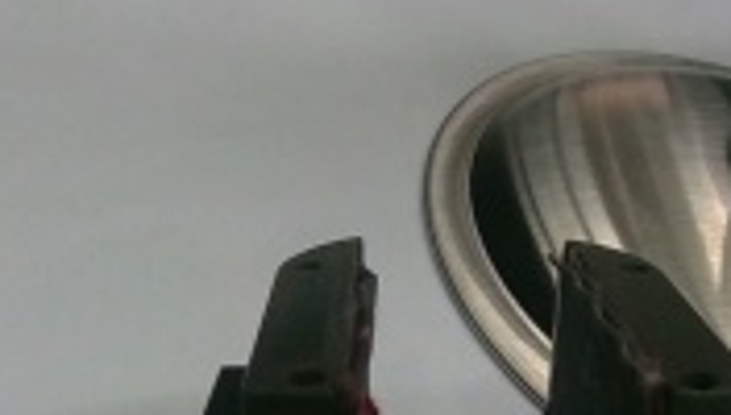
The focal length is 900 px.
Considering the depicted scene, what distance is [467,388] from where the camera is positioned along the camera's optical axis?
0.498 ft

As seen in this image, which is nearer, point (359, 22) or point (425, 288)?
point (425, 288)

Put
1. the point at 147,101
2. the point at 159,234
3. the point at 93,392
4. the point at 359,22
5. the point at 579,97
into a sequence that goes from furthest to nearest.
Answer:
the point at 359,22, the point at 579,97, the point at 147,101, the point at 159,234, the point at 93,392

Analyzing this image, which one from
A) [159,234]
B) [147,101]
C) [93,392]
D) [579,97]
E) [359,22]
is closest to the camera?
[93,392]

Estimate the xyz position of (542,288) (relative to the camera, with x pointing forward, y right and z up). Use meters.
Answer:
(0.169, 0.033, -0.015)

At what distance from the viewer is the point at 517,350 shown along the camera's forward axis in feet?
0.510

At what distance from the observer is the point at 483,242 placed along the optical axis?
6.89 inches

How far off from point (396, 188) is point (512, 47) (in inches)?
2.86

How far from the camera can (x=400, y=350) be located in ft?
0.511

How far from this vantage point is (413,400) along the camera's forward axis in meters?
0.148

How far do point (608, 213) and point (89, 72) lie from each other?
11.6 cm

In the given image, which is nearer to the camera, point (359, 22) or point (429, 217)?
point (429, 217)

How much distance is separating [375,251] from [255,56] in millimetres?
68

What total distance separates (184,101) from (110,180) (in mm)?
31

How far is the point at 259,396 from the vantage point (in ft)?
0.239

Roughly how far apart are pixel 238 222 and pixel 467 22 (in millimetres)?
105

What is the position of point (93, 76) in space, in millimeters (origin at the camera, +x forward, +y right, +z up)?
(201, -59, 28)

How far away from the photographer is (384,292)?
0.166 m

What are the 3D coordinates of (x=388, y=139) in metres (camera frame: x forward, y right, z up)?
(0.202, 0.005, 0.015)

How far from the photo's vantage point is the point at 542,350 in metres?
0.155

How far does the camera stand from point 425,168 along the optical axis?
0.639 feet

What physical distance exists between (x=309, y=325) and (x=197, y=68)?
0.452 feet

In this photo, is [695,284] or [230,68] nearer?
[695,284]
